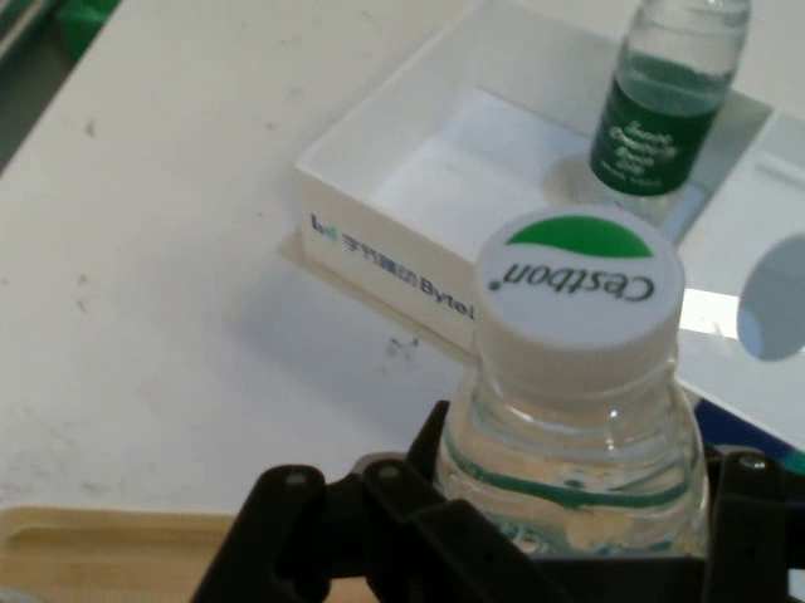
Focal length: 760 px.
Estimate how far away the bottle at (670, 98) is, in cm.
39.8
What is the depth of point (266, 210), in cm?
49.3
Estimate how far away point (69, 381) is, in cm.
42.0
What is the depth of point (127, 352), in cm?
43.1
